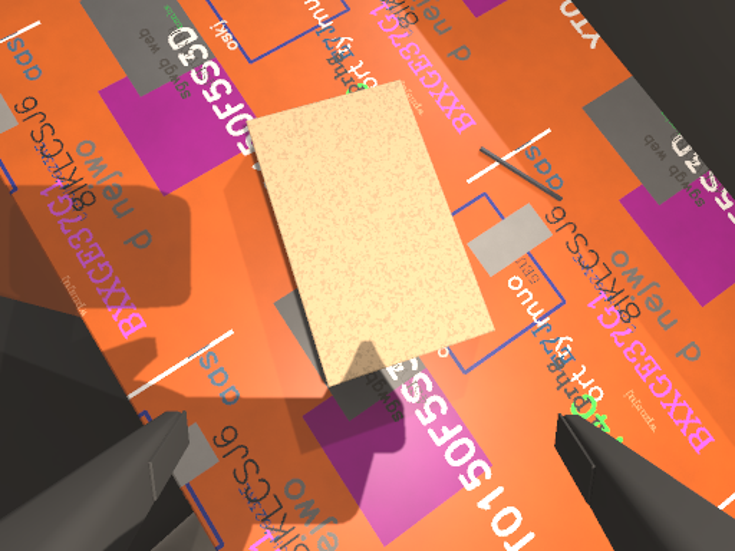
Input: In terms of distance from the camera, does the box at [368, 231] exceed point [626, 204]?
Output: no
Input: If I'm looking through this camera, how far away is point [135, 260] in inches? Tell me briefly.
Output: Roughly 16.8 inches from the viewpoint.
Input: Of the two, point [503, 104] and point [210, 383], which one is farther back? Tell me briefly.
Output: point [503, 104]
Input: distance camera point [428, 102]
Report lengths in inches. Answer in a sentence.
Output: Point [428, 102] sits about 18.6 inches away.
